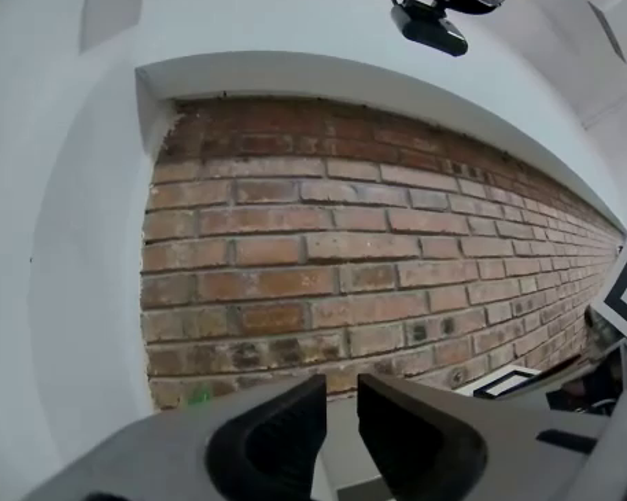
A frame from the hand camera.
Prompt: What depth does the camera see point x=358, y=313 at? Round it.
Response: Around 0.35 meters

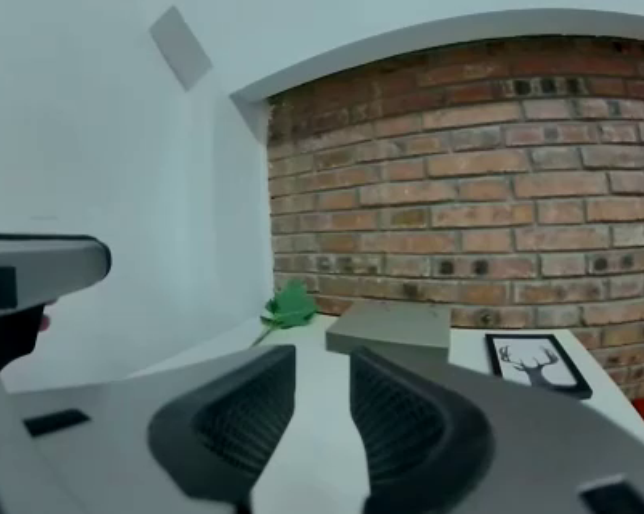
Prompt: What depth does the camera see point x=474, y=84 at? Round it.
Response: Around 0.43 meters

